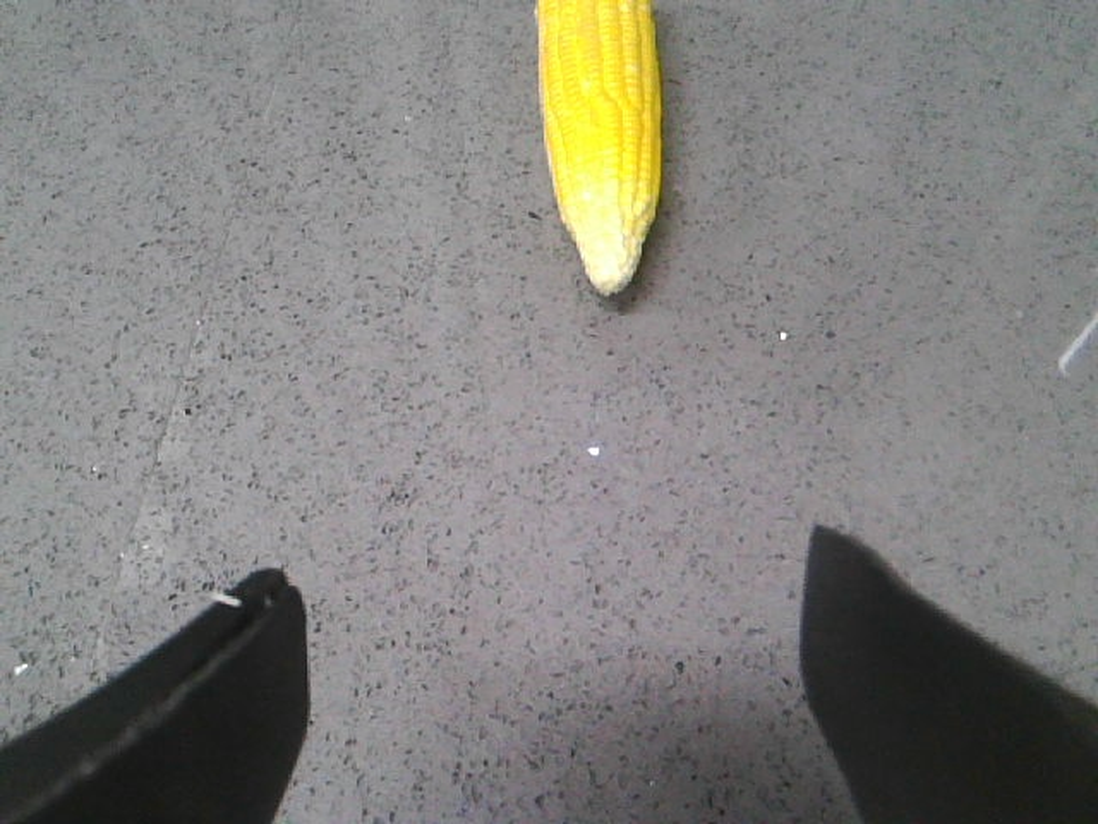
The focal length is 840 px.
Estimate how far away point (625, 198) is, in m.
0.310
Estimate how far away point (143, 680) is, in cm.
8.5
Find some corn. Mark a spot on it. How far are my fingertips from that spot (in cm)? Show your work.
Where the fingertips would meet: at (565, 624), depth ~ 11.7 cm
Corn: at (596, 43), depth ~ 33.8 cm
Forward = object depth - fingertip depth = 33.8 - 11.7 = 22.1 cm
Right of the fingertips ~ 1.8 cm
Down from the fingertips ~ -17.0 cm
Total distance = sqrt(forward**2 + right**2 + down**2) = sqrt(22.1**2 + 1.8**2 + (-17.0)**2) = 27.9 cm
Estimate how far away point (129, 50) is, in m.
0.404
